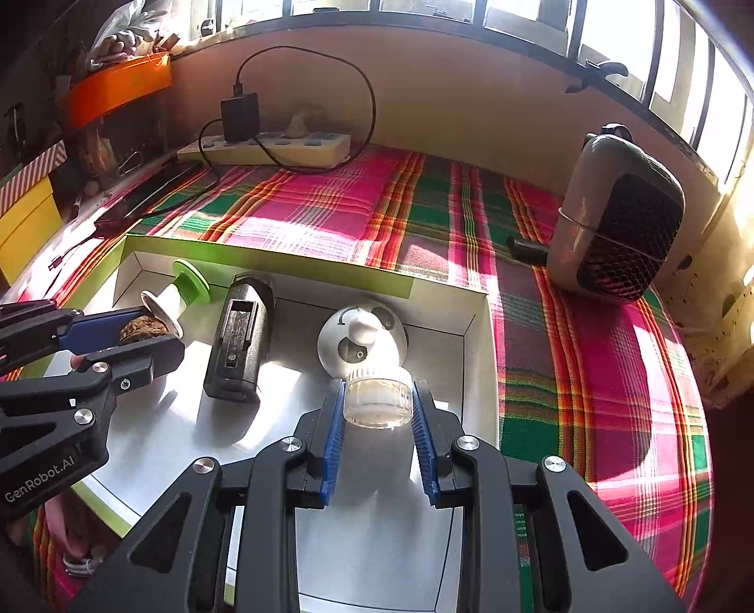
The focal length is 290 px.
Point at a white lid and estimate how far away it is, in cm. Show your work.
Pixel: (394, 373)
Opposite edges: (349, 373), (411, 377)
Span in pixels = sqrt((411 - 349)**2 + (377 - 373)**2) = 62 px
Actual span ~ 2.5 cm
Distance from the camera = focal length * actual span / span in pixels = 290 * 2.5 / 62 = 11.7 cm
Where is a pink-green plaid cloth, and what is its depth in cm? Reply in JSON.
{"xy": [595, 382], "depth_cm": 14.6}
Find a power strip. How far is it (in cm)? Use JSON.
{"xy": [320, 150], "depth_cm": 28.7}
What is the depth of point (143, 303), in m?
0.15
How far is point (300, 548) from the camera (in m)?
0.08
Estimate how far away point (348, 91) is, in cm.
32.4
